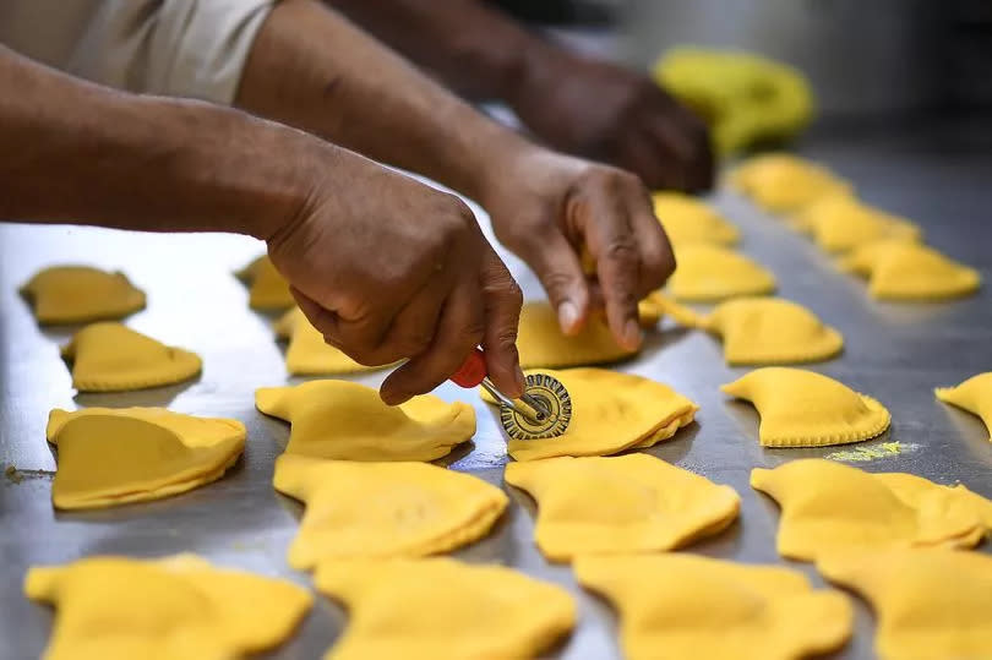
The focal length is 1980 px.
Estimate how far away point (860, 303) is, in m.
1.305
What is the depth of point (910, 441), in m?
1.035
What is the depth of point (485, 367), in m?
0.981
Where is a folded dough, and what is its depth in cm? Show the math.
Location: (866, 510)
Endpoints: (751, 485), (986, 522)
Apparent size = sqrt((986 - 751)^2 + (522 - 485)^2) = 238 px
Real size ≈ 11.0 cm
Depth = focal length * real size / apparent size = 1980 * 11.0 / 238 = 91.5 cm
